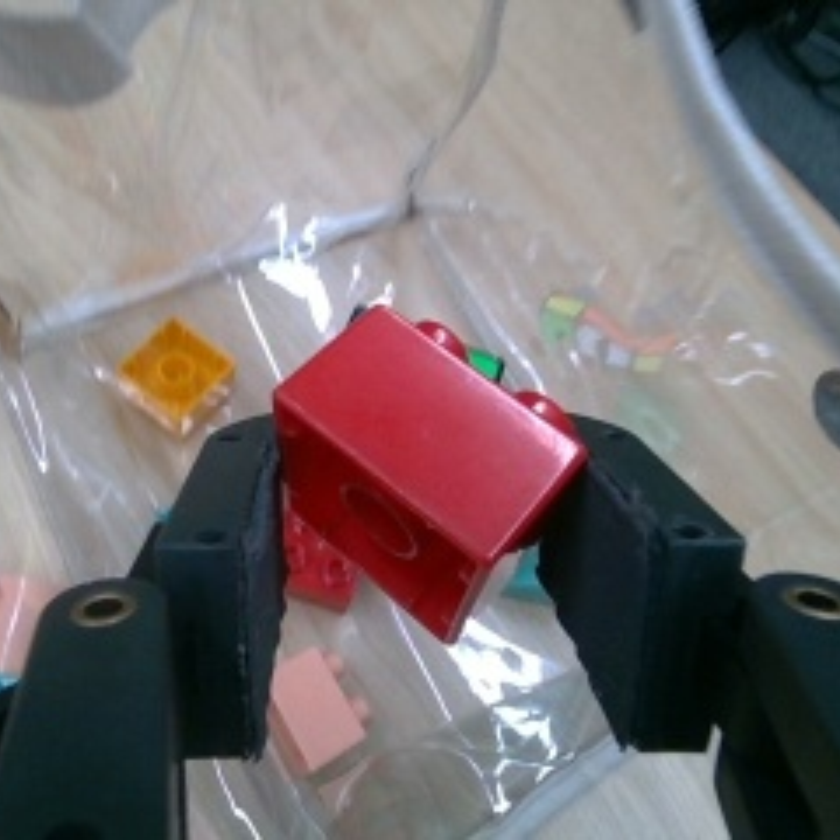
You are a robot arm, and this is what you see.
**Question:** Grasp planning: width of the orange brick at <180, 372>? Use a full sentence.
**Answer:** Side to side, the width of the orange brick at <180, 372> is about 3.5 centimetres.

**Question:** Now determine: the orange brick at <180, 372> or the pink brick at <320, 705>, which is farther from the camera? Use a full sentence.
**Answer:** Of the orange brick at <180, 372> and the pink brick at <320, 705>, the camera is farther from the orange brick.

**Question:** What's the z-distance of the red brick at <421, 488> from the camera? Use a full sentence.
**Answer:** The red brick at <421, 488> is at a depth of 8.5 centimetres.

